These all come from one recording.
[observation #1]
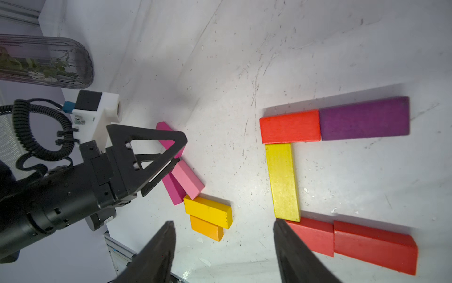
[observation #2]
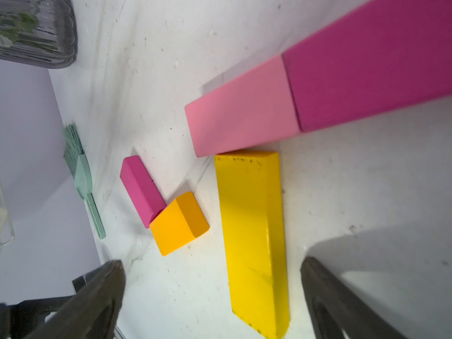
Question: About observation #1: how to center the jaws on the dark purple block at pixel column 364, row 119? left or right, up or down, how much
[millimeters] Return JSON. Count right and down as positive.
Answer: {"right_mm": 120, "down_mm": -41}

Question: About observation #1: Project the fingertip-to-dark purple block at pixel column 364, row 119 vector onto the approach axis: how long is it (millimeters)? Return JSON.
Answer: {"result_mm": 67}

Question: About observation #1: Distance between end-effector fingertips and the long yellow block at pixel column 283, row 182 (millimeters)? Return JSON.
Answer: {"result_mm": 114}

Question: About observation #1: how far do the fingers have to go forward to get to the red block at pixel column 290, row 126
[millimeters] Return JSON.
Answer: {"result_mm": 93}

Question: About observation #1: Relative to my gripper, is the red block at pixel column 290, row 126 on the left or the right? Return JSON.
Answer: {"result": "right"}

